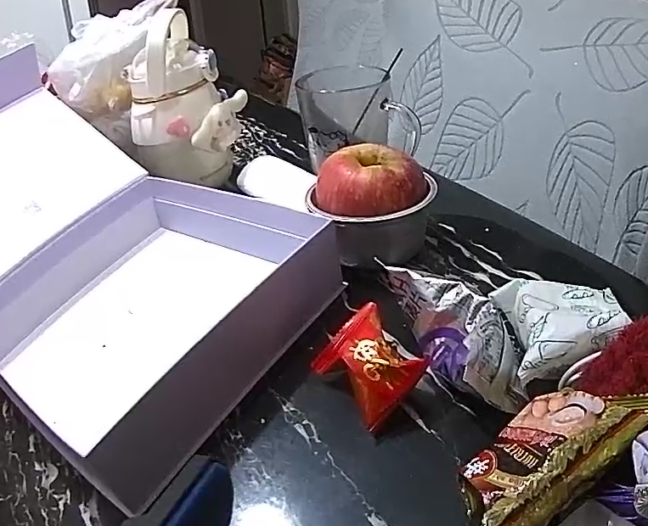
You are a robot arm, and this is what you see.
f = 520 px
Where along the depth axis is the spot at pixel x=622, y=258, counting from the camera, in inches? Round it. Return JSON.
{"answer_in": 18}
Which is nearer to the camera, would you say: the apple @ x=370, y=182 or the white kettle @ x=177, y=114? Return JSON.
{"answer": "apple"}
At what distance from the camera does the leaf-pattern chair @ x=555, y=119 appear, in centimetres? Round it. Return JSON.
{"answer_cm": 51}
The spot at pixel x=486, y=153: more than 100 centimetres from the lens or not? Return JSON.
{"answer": false}
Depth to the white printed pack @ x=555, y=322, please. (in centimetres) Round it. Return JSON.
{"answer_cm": 25}
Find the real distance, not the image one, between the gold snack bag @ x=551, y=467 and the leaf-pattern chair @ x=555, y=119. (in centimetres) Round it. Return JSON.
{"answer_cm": 44}
